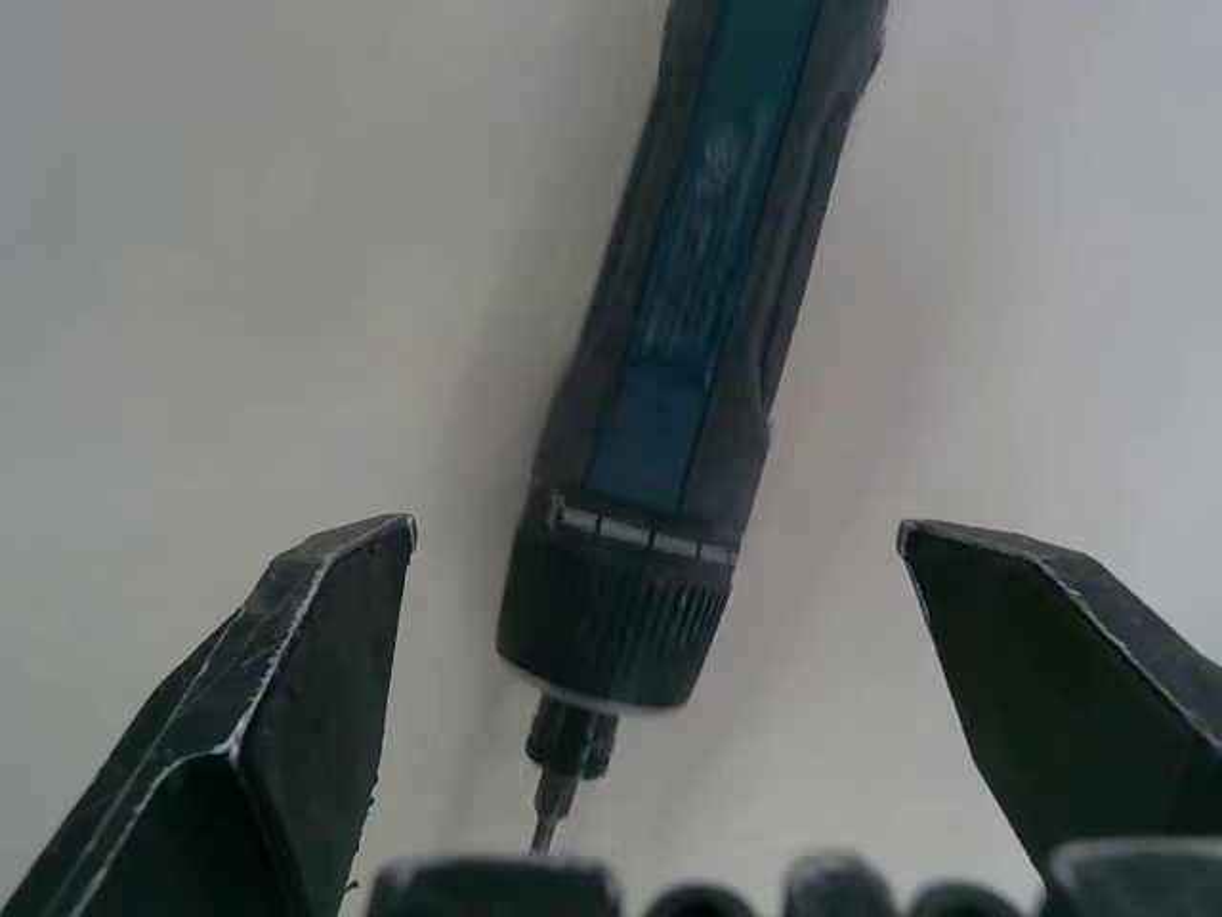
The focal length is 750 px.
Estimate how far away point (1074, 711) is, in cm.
6.9
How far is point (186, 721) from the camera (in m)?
0.06
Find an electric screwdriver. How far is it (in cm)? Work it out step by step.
Location: (652, 453)
Opposite edges: (561, 384), (769, 442)
Size in the image = √((769 - 561)² + (442 - 384)²) = 216 px
True size ≈ 3.8 cm
Distance = focal length × true size / size in the image = 750 × 3.8 / 216 = 13.2 cm
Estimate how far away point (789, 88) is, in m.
0.12
